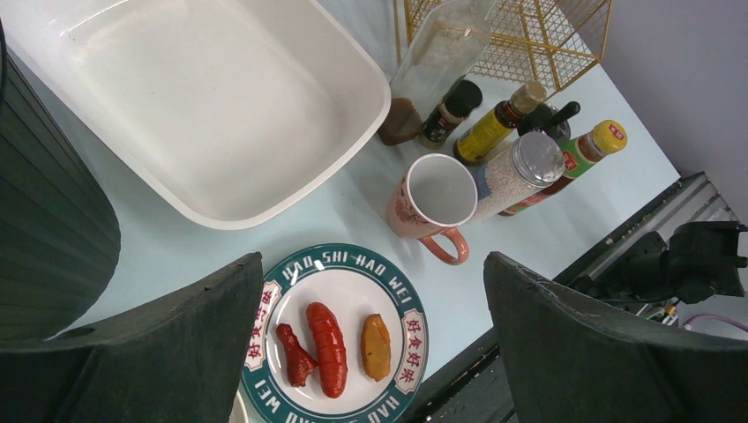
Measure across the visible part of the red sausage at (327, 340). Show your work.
Physical size ≈ 9.1 cm
Endpoints: (319, 303), (339, 395)
Size in pixels = √((339 - 319)² + (395 - 303)²) = 94 px
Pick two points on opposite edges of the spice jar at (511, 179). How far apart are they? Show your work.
Physical size ≈ 5.5 cm
Endpoints: (498, 154), (522, 199)
Size in pixels = √((522 - 498)² + (199 - 154)²) = 51 px
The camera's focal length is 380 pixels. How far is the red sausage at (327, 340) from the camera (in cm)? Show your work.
Distance from the camera = focal length × physical size / size in pixels = 380 × 9.1 / 94 = 36.8 cm
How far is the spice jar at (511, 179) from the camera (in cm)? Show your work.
Distance from the camera = focal length × physical size / size in pixels = 380 × 5.5 / 51 = 41.0 cm
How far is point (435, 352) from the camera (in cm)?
44.1
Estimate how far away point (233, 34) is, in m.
0.49
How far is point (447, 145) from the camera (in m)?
0.54
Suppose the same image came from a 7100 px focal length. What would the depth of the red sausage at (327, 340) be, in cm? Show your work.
Distance from the camera = focal length × physical size / size in pixels = 7100 × 9.1 / 94 = 687.3 cm
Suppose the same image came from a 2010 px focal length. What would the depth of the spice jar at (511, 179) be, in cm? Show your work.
Distance from the camera = focal length × physical size / size in pixels = 2010 × 5.5 / 51 = 216.8 cm
